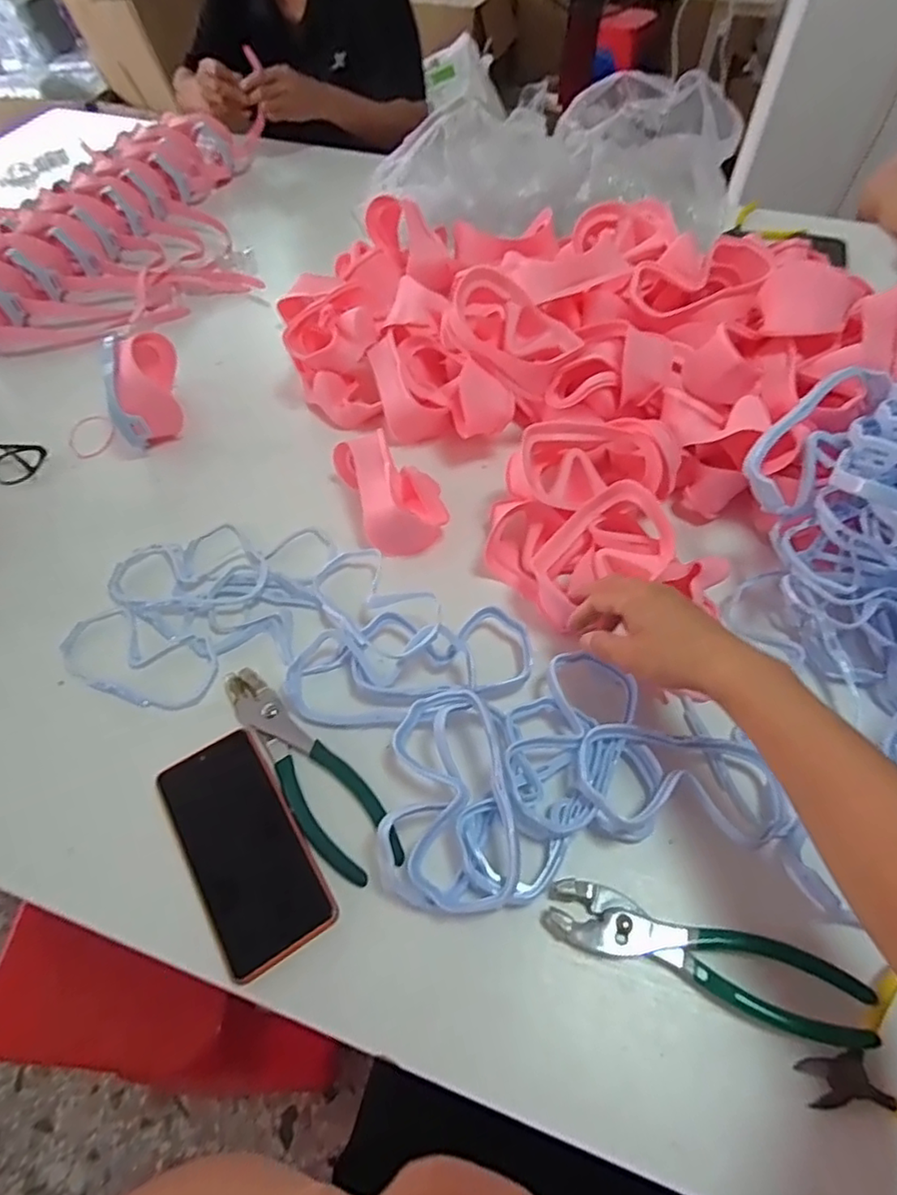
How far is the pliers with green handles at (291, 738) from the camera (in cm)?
48.1
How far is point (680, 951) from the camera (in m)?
0.396
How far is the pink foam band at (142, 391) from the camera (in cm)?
68.7
